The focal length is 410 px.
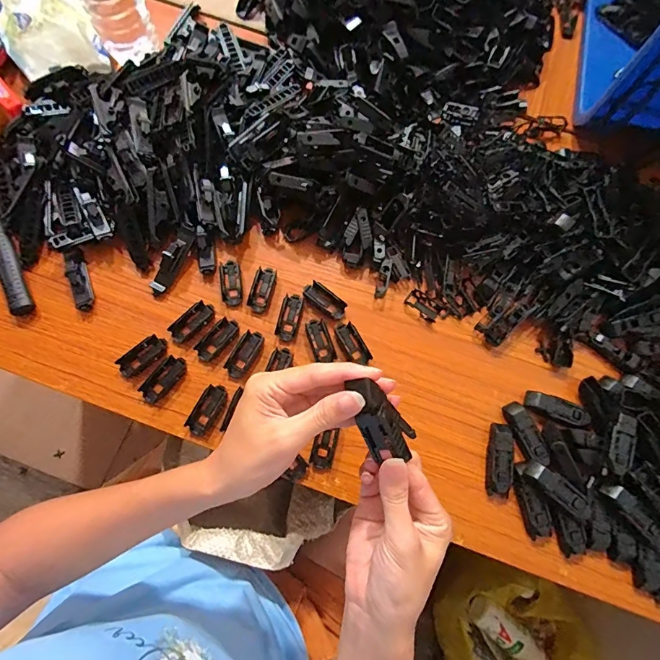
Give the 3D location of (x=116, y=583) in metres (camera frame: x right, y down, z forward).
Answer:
(-0.207, 0.246, 0.394)

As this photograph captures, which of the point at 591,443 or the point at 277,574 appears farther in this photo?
the point at 277,574

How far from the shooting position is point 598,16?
55.2 centimetres

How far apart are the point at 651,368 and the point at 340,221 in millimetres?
366

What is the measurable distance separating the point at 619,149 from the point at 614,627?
72.0cm

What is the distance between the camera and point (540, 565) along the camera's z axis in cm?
37.8

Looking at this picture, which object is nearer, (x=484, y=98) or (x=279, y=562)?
(x=279, y=562)

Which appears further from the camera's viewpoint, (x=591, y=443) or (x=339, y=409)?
(x=591, y=443)

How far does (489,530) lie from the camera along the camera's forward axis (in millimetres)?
383

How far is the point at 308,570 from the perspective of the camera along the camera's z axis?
0.494 meters

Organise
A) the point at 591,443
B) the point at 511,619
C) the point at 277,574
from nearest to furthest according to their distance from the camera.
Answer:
the point at 591,443 → the point at 277,574 → the point at 511,619

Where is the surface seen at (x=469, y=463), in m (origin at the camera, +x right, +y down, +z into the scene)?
(0.137, 0.131, 0.399)

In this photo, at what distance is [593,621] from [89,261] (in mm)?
928

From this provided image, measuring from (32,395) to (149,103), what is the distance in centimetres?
87.8

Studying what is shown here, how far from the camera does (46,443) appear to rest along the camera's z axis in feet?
3.252

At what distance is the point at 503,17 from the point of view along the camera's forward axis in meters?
0.502

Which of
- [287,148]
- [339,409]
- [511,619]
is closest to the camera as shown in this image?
[339,409]

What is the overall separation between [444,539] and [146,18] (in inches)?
24.97

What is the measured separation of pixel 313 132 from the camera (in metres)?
0.417

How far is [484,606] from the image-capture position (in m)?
0.714

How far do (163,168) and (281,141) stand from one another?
130 mm

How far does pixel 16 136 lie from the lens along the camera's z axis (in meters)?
0.450

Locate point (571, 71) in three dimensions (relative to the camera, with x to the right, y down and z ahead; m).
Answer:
(0.325, -0.349, 0.548)
